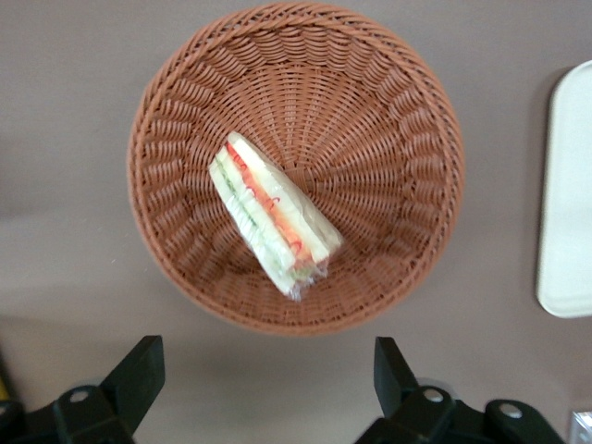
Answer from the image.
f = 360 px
Operator: Does the spot at column 265, row 230 appear deeper in the image than the spot at column 537, row 370? (yes/no)
Robot: No.
Operator: If I'm looking through this camera, how far away is the spot at column 349, row 40 (meters)? No need to be exact.
Robot: 0.28 m.
Operator: How much distance separates the camera from the spot at column 315, row 70 (meters)? No need to be exact.
Robot: 0.32 m.
Operator: Range to the spot at column 540, row 72 (meters)? No need to be exact.
Robot: 0.33 m.
